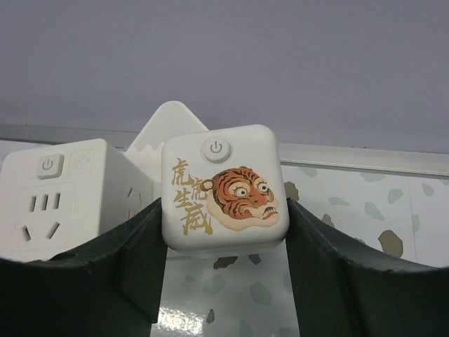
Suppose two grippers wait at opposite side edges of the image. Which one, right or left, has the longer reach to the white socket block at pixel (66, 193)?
Right.
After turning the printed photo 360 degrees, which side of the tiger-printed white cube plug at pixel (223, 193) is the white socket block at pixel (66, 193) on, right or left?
Left.
